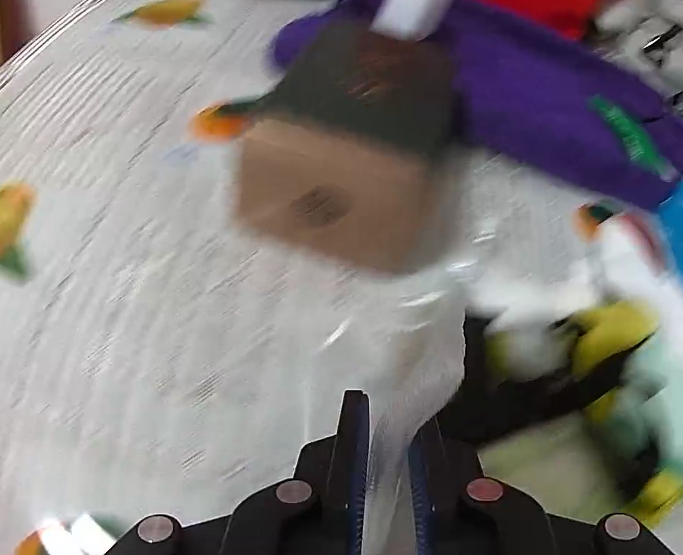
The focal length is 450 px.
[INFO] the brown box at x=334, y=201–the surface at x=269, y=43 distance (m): 0.202
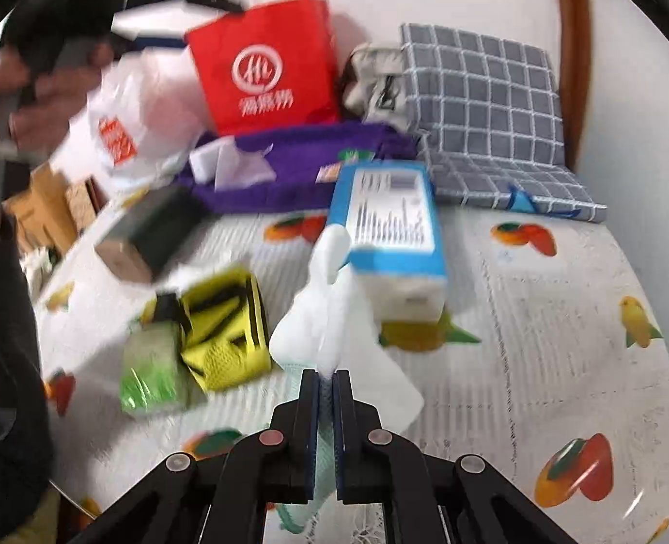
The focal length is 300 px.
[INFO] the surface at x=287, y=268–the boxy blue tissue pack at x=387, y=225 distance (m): 0.111
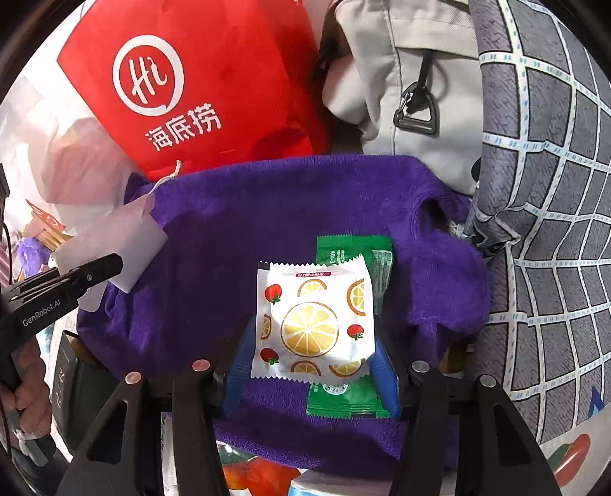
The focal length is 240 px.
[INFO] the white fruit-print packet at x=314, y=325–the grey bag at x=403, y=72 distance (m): 0.171
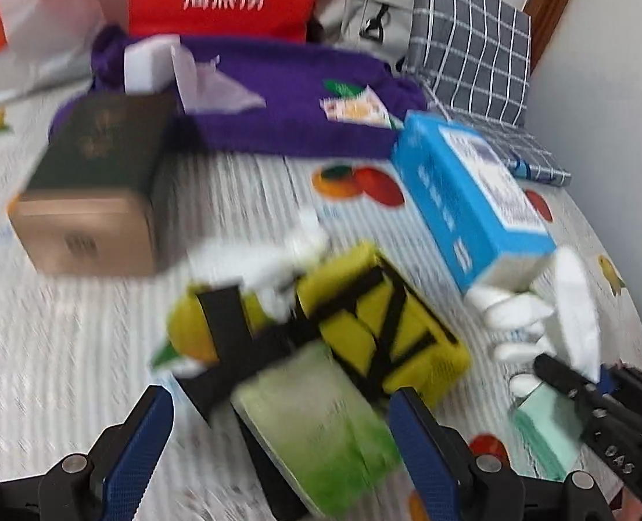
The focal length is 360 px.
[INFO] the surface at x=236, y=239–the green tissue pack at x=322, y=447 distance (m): 0.143
